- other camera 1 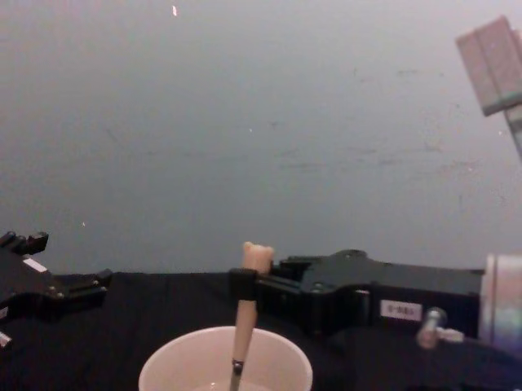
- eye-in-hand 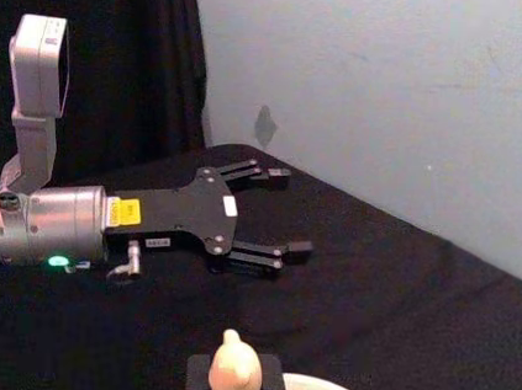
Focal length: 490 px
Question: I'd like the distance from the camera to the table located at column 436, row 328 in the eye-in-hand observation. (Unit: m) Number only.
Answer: 0.431

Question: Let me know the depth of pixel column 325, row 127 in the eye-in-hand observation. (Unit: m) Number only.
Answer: 0.694

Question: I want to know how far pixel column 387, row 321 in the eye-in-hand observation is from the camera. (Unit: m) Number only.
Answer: 0.442

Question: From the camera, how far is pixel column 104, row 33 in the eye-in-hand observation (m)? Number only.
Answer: 0.879

